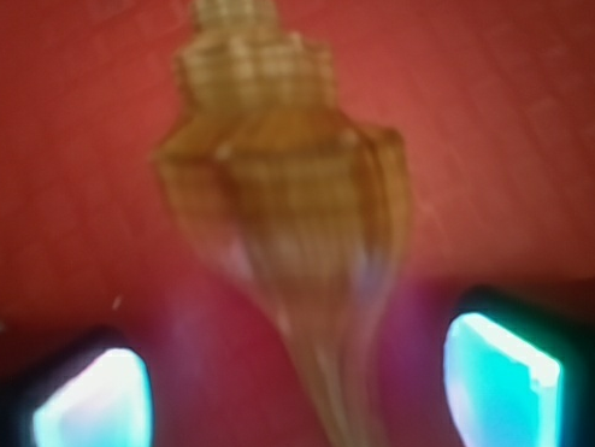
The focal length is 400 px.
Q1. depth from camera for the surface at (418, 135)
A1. approx. 0.072m

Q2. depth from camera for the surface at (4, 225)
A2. approx. 0.072m

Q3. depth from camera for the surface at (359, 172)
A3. approx. 0.045m

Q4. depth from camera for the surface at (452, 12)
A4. approx. 0.072m

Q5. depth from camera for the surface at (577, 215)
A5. approx. 0.072m

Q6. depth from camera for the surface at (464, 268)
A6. approx. 0.072m

